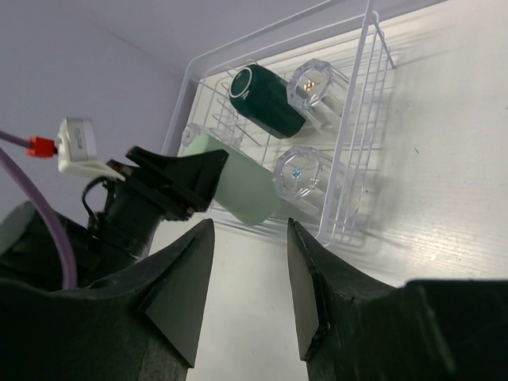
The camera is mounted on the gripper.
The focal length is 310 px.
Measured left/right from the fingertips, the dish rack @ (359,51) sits 11.2 centimetres to the right.
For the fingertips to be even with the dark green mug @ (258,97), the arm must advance 29.1 centimetres.
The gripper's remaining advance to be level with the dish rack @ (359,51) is 25.4 centimetres.
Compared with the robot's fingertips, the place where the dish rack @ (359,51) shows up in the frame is higher.
